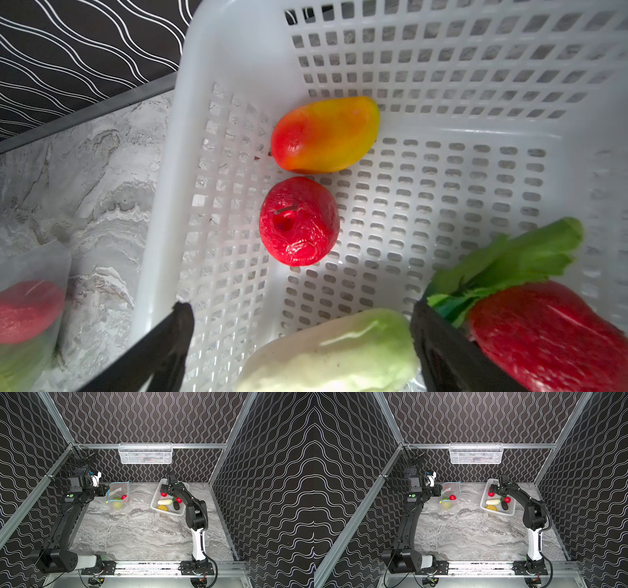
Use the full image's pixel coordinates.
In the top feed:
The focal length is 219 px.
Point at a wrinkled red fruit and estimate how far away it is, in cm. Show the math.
Location: (298, 221)
Edge pixels: (281, 262), (316, 183)
Size in pixels = √((316 - 281)² + (262 - 183)²) = 86 px
Physical size ≈ 5.7 cm
Distance = focal length × physical size / size in pixels = 219 × 5.7 / 86 = 14.5 cm
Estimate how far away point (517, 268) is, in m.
0.118
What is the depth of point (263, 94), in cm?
15.7
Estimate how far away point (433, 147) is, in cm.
17.0
